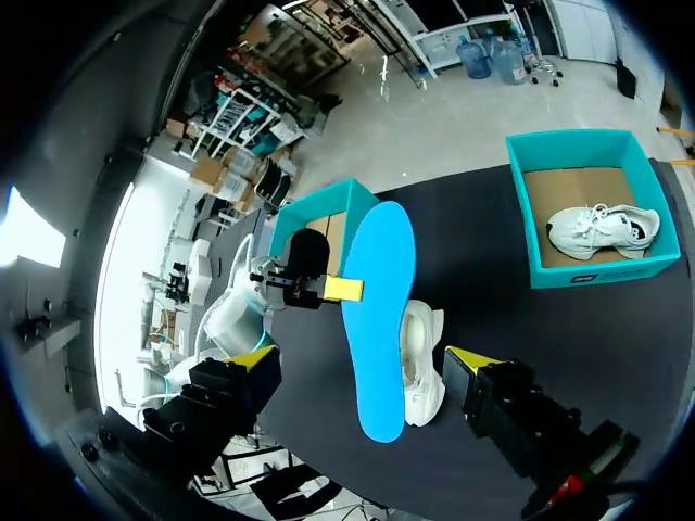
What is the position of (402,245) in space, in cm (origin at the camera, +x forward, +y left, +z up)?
(21.6, -3.8, 2.1)

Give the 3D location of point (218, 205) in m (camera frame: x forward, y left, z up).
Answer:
(2.821, 2.137, 0.918)

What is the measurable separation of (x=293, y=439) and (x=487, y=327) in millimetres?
781

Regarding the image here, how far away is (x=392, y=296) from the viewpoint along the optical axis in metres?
0.210

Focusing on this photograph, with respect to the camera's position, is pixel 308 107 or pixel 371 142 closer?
pixel 371 142

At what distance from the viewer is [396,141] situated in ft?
6.119

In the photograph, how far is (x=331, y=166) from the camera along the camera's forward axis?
2.352 m

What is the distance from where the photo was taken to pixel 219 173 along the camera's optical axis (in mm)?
2114

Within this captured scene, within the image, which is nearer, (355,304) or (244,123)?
(355,304)

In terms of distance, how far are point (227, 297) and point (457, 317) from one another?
47.8 centimetres

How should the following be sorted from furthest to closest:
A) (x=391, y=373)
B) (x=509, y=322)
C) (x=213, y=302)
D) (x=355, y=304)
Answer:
(x=213, y=302)
(x=509, y=322)
(x=355, y=304)
(x=391, y=373)

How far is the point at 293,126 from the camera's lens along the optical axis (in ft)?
8.967

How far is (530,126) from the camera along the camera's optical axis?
110.6 centimetres

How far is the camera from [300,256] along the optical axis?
307mm

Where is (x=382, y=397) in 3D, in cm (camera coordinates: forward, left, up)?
(19.9, -2.0, -12.9)

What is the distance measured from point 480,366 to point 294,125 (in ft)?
11.529

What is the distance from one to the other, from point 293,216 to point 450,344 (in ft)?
2.328

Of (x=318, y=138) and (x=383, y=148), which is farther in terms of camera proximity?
(x=318, y=138)

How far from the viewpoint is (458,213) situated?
1.748ft

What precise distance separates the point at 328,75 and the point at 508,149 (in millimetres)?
5434

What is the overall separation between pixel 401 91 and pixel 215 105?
8.602 ft

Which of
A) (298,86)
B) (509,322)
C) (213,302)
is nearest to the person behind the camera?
(509,322)

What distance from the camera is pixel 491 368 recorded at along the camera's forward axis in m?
0.070
